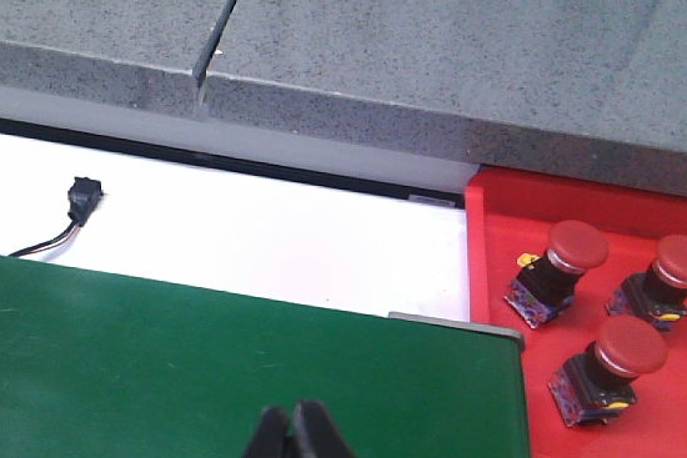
<question>If the camera were pointing due south, would the small black connector at 86,190 be west or east of the red button at 578,243? Return JSON.</question>
<answer>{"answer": "east"}</answer>
<question>If the small black connector at 86,190 and the red button at 578,243 were accidentally swapped, on which side of the red button at 578,243 would the small black connector at 86,190 then be, right or left? Return JSON.</question>
<answer>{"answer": "right"}</answer>
